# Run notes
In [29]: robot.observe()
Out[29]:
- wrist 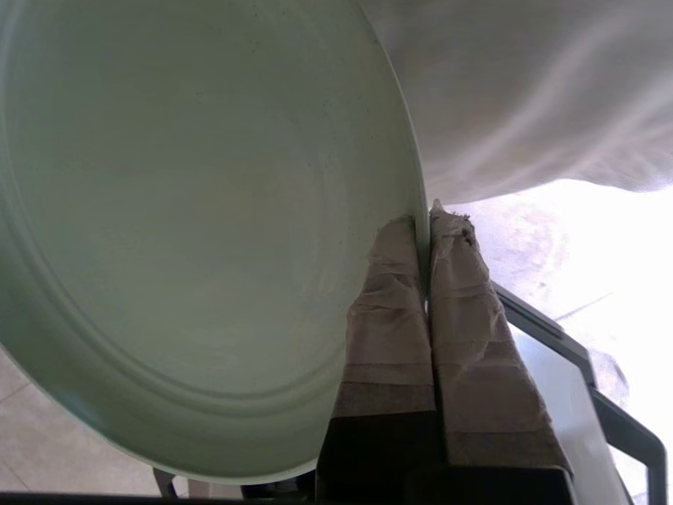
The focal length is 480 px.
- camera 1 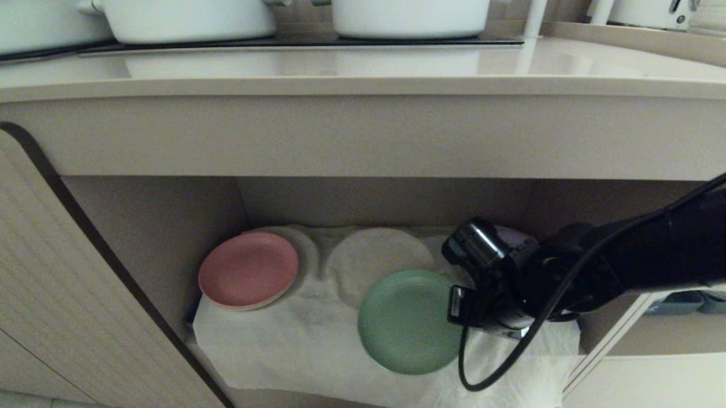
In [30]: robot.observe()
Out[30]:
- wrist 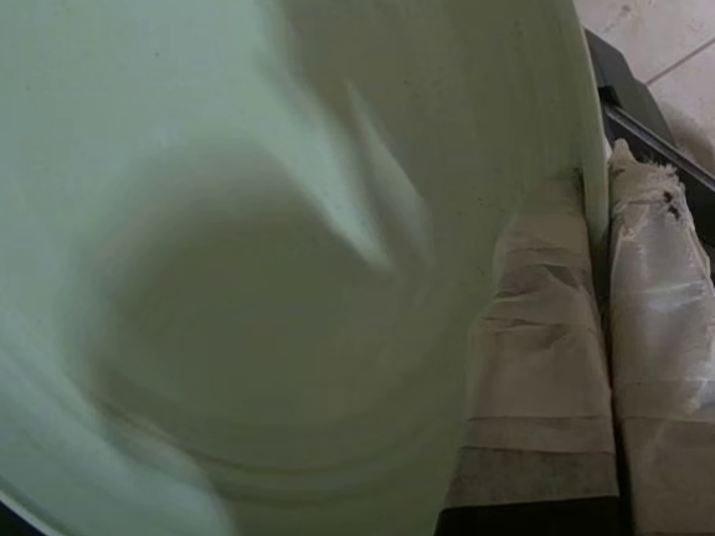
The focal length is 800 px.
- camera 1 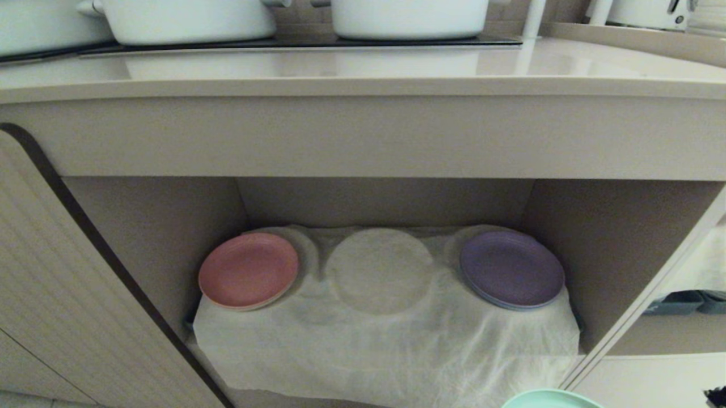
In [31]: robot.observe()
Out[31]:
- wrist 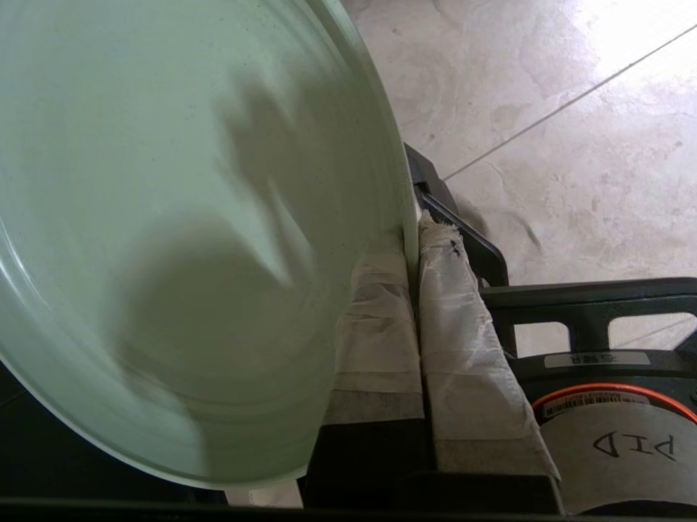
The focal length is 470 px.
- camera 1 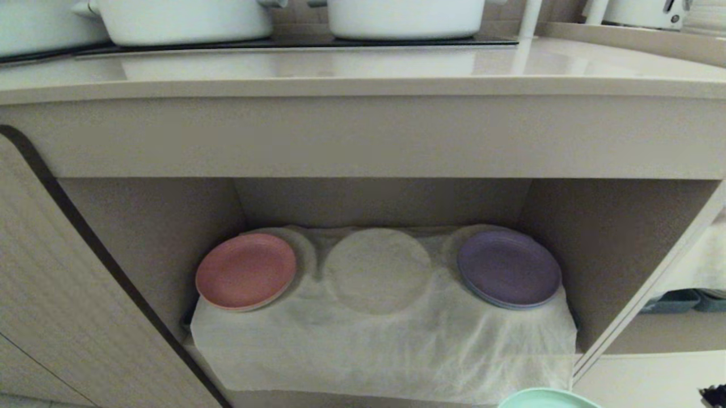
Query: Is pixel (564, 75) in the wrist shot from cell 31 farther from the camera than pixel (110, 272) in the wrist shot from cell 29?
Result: yes
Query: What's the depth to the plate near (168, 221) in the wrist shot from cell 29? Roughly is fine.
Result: about 20 cm
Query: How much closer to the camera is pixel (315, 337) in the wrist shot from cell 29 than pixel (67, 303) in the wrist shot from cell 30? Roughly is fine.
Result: 3 cm
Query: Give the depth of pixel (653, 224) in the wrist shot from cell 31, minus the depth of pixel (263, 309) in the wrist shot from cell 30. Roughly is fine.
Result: 37 cm
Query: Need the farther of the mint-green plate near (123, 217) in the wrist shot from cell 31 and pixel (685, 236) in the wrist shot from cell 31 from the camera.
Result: pixel (685, 236) in the wrist shot from cell 31
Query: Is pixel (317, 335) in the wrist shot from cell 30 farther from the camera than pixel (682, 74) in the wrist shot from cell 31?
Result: no
